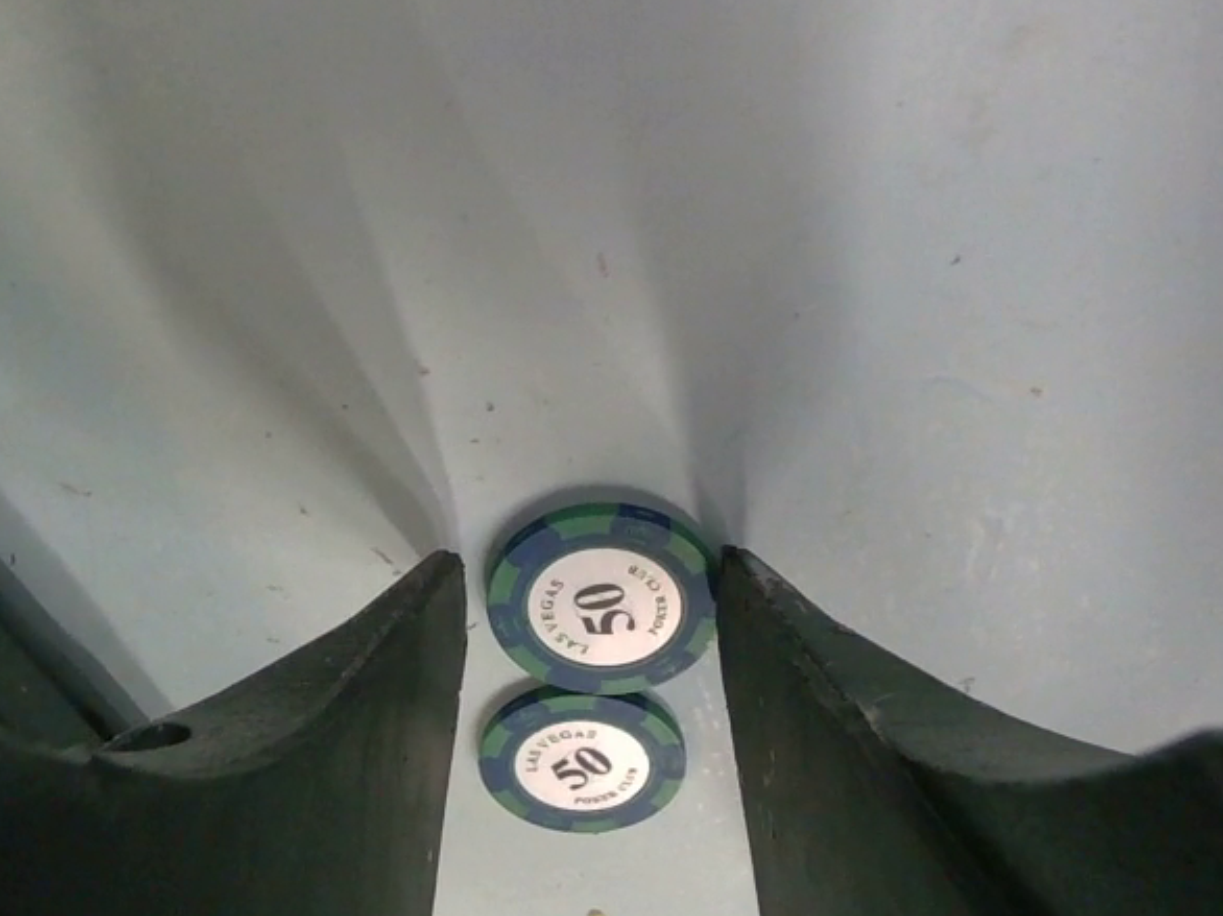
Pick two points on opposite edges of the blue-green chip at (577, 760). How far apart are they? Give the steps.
True size ≈ 4.0 cm
Endpoints: (480, 751), (685, 771)
Size in pixels = √((685 − 480)² + (771 − 751)²) = 206 px
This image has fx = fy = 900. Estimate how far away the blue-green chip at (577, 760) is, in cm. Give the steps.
Depth = focal length × true size / size in pixels = 900 × 4.0 / 206 = 17.5 cm
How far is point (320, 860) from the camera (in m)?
0.07
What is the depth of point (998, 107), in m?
0.11
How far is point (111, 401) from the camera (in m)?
0.14
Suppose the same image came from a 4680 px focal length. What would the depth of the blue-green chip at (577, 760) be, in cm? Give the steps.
Depth = focal length × true size / size in pixels = 4680 × 4.0 / 206 = 90.9 cm
